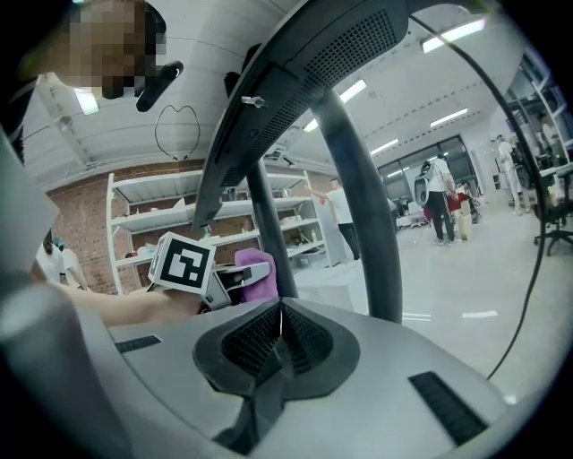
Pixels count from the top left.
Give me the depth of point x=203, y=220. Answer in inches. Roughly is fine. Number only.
18

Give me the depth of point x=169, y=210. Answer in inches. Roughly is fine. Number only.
47

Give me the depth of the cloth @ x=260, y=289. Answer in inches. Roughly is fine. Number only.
9

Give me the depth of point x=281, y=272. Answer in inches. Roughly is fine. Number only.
12

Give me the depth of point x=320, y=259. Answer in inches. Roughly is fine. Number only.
90

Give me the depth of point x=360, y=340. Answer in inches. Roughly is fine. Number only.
2

